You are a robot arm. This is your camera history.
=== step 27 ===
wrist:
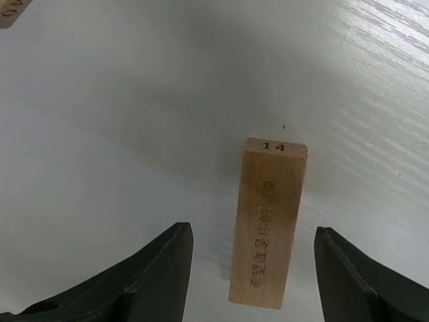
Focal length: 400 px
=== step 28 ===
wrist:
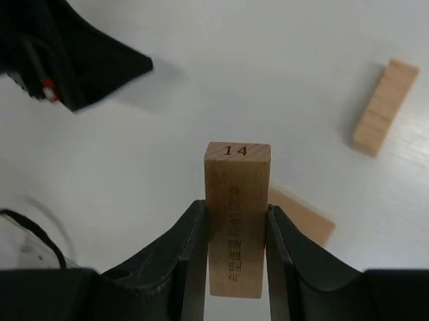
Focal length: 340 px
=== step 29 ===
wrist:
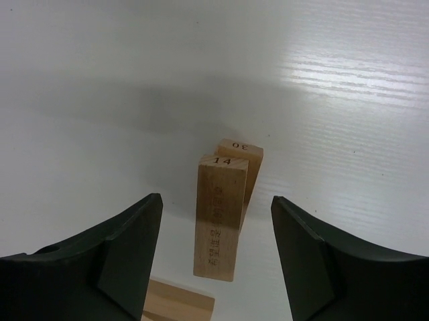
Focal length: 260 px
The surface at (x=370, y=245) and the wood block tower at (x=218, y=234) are 8.1 centimeters apart.
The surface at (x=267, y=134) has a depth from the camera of 17.9 centimeters.
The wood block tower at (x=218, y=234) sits 14.4 centimeters from the camera.
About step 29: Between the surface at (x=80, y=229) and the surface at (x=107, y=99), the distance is 12.3 centimeters.
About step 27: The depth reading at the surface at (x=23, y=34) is 16.7 centimeters.
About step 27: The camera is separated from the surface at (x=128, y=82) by 16.5 centimeters.
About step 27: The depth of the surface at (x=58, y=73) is 17.0 centimeters.
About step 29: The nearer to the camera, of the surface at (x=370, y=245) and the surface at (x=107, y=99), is the surface at (x=370, y=245).
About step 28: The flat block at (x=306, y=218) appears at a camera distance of 34.1 centimeters.
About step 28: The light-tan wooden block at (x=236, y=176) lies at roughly 12.5 centimeters from the camera.
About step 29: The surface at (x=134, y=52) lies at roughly 17.1 centimeters from the camera.
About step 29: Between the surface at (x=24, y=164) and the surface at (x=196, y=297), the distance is 18.7 centimeters.
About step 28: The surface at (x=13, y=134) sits 53.5 centimeters from the camera.
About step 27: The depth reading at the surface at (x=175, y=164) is 17.4 centimeters.
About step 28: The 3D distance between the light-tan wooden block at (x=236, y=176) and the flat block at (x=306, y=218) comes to 23.9 centimeters.
